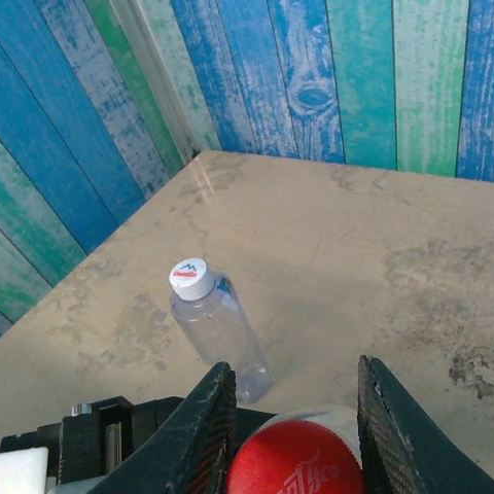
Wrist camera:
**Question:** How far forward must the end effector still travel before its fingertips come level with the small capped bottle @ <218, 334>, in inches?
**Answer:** roughly 7.7in

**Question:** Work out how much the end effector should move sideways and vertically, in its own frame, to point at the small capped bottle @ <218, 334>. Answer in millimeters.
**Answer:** left: 66mm, down: 152mm

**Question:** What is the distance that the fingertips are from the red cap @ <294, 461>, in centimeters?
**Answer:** roughly 2.2cm

